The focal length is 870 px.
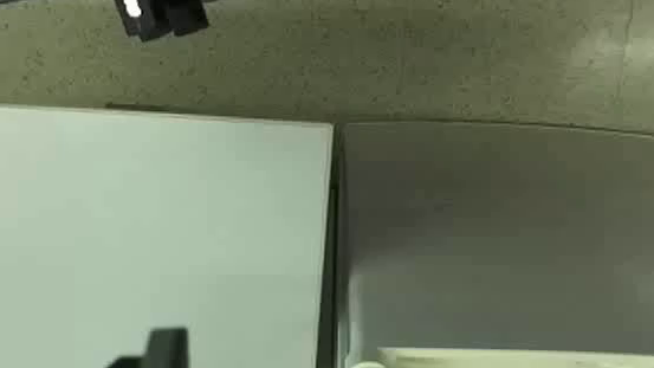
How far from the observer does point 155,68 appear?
1.379m

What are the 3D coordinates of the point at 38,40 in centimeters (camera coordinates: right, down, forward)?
(-45.8, -22.6, 137.3)

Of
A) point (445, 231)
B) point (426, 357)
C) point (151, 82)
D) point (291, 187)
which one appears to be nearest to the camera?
point (426, 357)

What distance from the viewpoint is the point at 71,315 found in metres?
0.652

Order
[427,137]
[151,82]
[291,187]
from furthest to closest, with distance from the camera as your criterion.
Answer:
[151,82]
[427,137]
[291,187]

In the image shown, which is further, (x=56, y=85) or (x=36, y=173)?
(x=56, y=85)

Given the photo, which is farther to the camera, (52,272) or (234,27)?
(234,27)

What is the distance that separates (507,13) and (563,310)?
2.768 feet

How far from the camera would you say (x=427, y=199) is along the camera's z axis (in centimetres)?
88.3

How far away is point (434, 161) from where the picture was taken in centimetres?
108.1

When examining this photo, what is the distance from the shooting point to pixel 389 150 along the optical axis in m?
1.141

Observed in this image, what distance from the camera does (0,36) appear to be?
1.374 m

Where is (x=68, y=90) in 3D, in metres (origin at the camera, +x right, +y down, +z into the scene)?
(-0.417, -0.150, 1.391)

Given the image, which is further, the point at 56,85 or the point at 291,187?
the point at 56,85

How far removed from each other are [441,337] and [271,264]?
0.521 ft

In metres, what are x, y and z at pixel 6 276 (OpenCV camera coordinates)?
(-0.245, 0.070, 0.645)

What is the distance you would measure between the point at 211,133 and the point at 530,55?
0.859 metres

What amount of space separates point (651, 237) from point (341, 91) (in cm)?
68.5

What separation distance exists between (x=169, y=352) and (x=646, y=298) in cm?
54.2

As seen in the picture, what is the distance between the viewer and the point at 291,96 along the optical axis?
1385 millimetres

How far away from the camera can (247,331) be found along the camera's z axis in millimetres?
652

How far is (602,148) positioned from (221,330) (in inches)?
29.46

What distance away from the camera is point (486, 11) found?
1.350 meters
